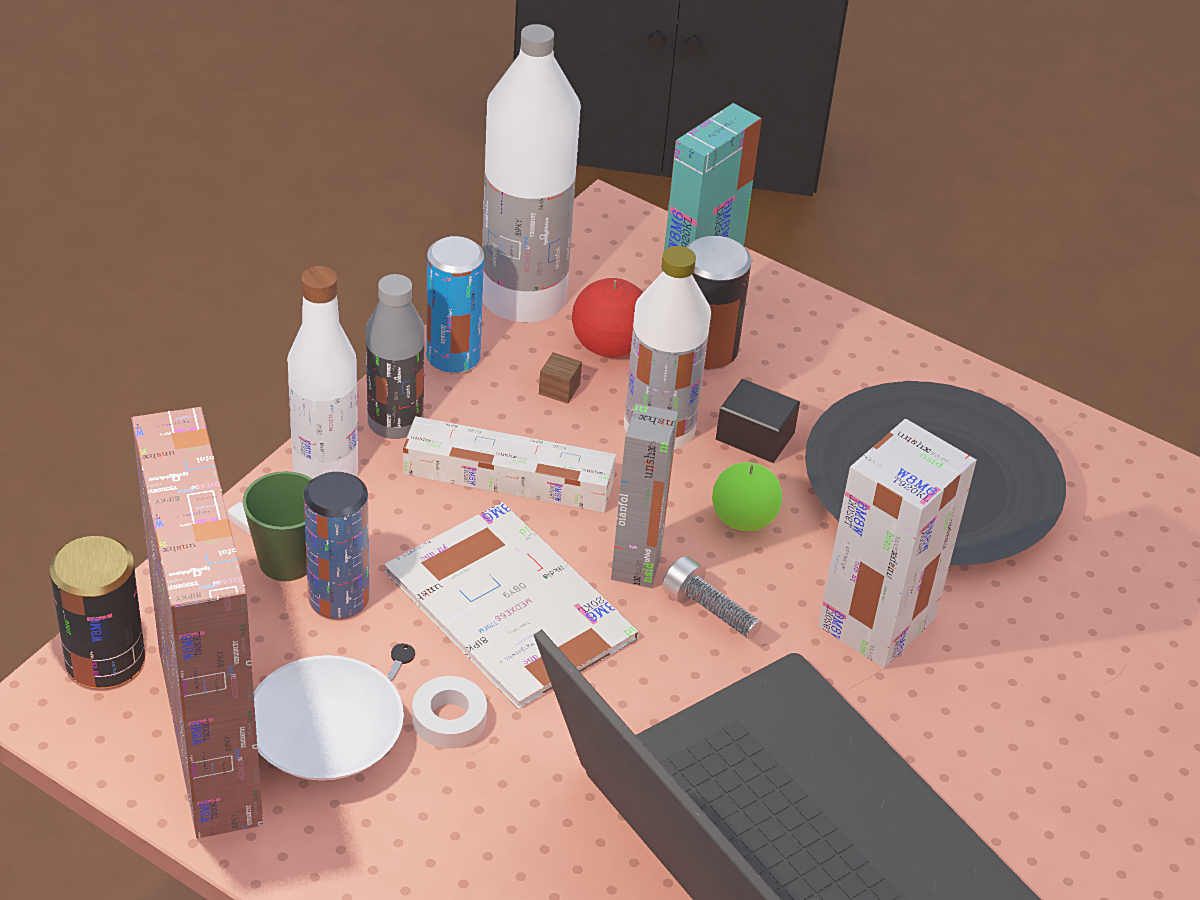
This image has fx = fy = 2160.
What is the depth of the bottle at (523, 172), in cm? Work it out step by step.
Actual size ~ 8.6 cm
Endpoints: (485, 171), (575, 175)
Size in pixels = sqrt((575 - 485)**2 + (175 - 171)**2) = 90 px
Depth = focal length * actual size / size in pixels = 2160 * 8.6 / 90 = 206.4 cm
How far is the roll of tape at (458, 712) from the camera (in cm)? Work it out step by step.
Actual size ~ 6.1 cm
Endpoints: (412, 712), (486, 712)
Size in pixels = 486 - 412 = 74 px
Depth = focal length * actual size / size in pixels = 2160 * 6.1 / 74 = 178.1 cm
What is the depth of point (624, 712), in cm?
181.4
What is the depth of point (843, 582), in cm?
184.2
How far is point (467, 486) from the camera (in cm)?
199.2
